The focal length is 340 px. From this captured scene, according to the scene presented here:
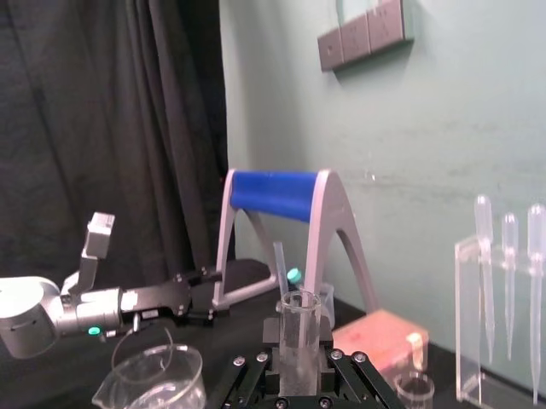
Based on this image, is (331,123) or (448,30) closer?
(448,30)

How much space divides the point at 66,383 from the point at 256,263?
1.622ft

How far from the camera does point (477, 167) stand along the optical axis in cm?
64.4

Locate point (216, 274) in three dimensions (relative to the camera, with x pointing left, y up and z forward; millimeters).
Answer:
(96, -104, 539)

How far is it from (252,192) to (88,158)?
855 millimetres

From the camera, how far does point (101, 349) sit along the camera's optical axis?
590 millimetres

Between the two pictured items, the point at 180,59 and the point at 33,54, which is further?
the point at 33,54

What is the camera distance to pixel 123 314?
0.461 metres

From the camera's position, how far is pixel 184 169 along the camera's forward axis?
3.284 feet

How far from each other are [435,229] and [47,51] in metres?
1.286

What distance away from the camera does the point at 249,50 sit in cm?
123.6

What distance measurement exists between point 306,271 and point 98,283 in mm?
1083

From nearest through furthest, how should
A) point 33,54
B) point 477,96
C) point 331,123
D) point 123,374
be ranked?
point 123,374 < point 477,96 < point 331,123 < point 33,54

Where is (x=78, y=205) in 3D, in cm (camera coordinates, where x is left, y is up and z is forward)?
(70.7, 1.5, 119.0)

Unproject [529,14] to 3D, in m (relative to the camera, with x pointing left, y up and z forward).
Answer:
(-0.402, 0.312, 0.531)

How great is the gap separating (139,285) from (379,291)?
90.1 cm

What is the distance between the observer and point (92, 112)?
3.809 feet

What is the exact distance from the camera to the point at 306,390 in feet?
0.482

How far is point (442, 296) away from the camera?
2.523 ft

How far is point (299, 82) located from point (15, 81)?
909 mm

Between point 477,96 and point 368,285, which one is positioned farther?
point 477,96

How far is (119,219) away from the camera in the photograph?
1.244 m

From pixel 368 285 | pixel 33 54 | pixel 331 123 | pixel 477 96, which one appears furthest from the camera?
pixel 33 54
